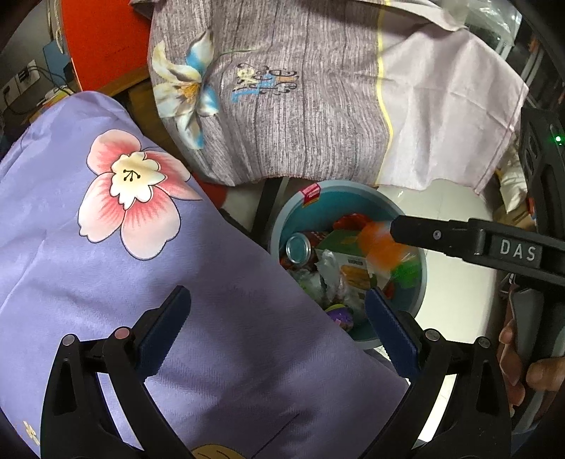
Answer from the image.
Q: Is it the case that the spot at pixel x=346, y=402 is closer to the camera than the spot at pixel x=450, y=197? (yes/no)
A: yes
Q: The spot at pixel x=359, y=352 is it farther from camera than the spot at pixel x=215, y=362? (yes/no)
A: yes
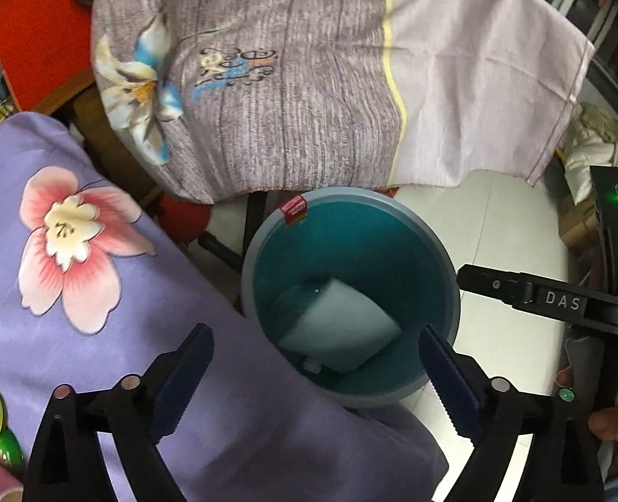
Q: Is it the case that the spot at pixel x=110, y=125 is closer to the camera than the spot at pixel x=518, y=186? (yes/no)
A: yes
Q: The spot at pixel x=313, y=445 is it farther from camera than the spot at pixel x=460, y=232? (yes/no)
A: no
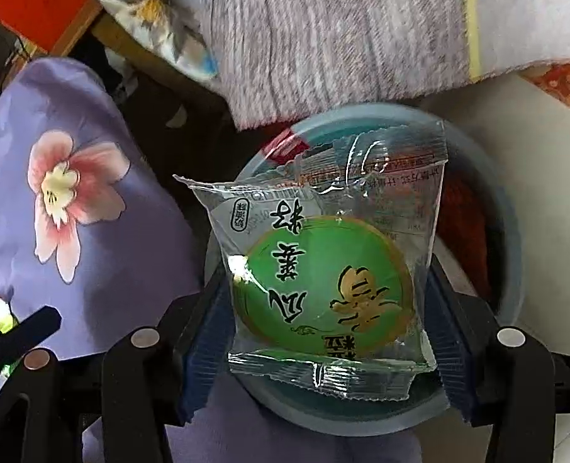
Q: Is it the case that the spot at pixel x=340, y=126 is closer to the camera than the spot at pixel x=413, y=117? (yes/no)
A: no
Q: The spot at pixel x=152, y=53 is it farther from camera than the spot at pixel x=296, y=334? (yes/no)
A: yes
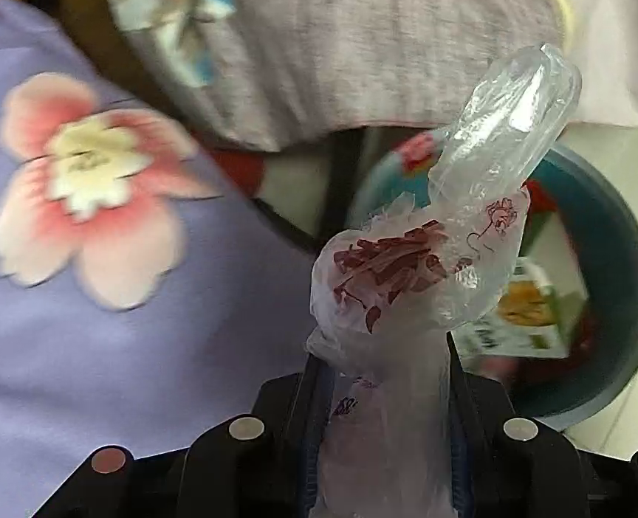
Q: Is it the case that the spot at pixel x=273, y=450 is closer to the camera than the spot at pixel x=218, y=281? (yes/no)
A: yes
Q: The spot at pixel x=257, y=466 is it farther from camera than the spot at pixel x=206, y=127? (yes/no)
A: no
